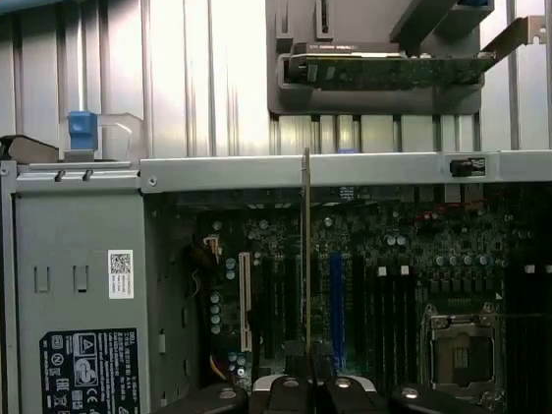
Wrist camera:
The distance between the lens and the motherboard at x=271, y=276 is 0.348 m.
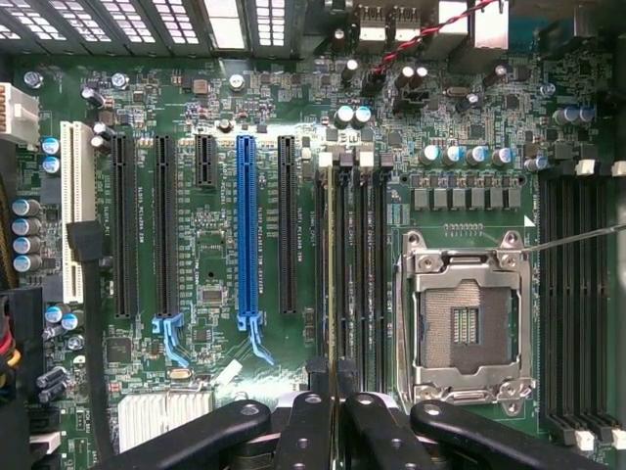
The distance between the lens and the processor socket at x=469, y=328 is 0.209 m.
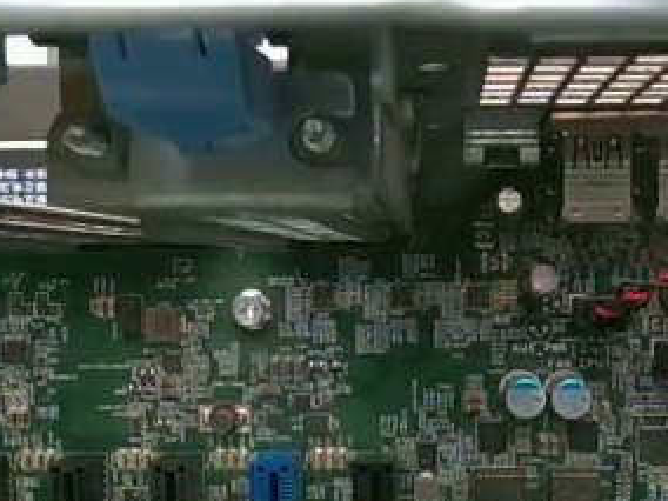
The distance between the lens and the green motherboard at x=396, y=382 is 0.192 m.
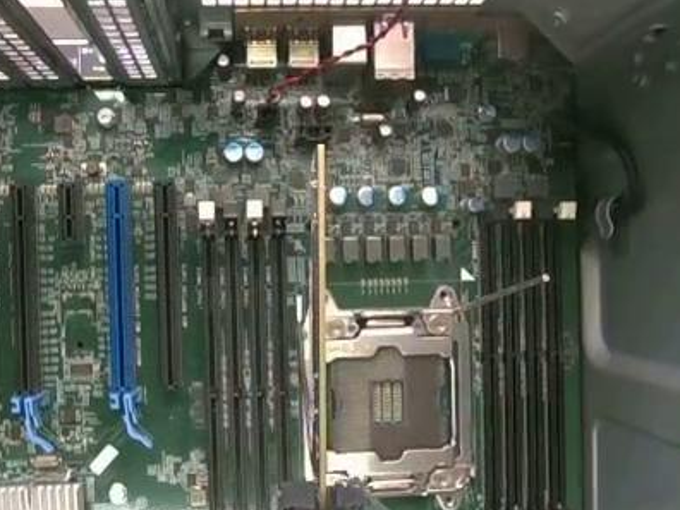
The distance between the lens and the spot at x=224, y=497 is 0.292 m.
